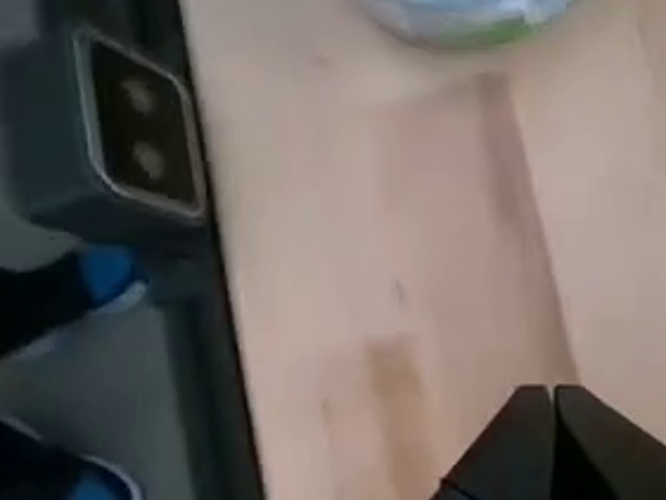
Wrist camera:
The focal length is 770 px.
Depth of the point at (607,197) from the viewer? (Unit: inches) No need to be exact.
8 inches

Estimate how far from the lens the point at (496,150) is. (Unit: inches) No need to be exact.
9 inches

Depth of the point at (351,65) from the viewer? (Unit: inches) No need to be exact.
9 inches

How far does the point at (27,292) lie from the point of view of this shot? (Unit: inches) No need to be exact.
45 inches

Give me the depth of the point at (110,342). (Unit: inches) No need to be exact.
46 inches

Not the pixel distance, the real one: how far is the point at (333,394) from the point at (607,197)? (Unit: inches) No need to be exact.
4 inches

